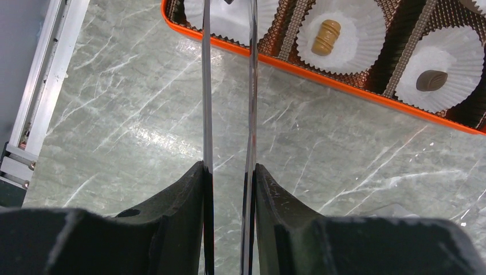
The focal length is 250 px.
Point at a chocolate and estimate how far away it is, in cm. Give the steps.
Pixel: (432, 78)
Endpoints: (432, 70), (432, 90)
Span in the image = 90 − 70 = 20 px
True span ≈ 2.1 cm
Distance = focal length × true span / span in the image = 250 × 2.1 / 20 = 26.2 cm
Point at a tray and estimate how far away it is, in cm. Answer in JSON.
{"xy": [414, 16], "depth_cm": 21.5}
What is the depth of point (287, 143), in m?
0.286
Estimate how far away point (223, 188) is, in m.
0.300
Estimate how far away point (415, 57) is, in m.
0.254
